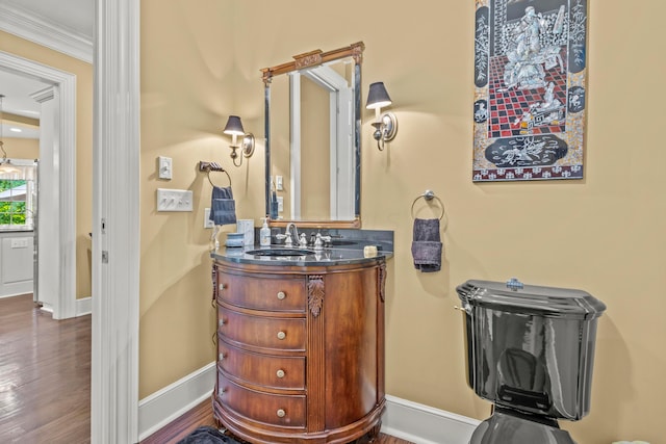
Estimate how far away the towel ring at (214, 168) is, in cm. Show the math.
Edges: (198, 167), (230, 176)
Physical size: about 21.4 cm
Size in pixels = sqrt((230 - 198)^2 + (176 - 167)^2) = 33 px
Focal length: about 320 px
Depth = focal length * physical size / size in pixels = 320 * 21.4 / 33 = 207.5 cm
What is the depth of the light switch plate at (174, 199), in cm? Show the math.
Edges: (156, 199), (193, 199)
Physical size: about 21.1 cm
Size in pixels = 193 - 156 = 37 px
Depth = focal length * physical size / size in pixels = 320 * 21.1 / 37 = 182.5 cm
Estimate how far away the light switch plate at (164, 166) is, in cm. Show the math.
Edges: (165, 156), (165, 179)
Physical size: about 12.9 cm
Size in pixels = 179 - 156 = 23 px
Depth = focal length * physical size / size in pixels = 320 * 12.9 / 23 = 179.5 cm
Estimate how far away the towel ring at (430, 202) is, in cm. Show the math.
Edges: (410, 207), (444, 207)
Physical size: about 17.4 cm
Size in pixels = 444 - 410 = 34 px
Depth = focal length * physical size / size in pixels = 320 * 17.4 / 34 = 163.8 cm
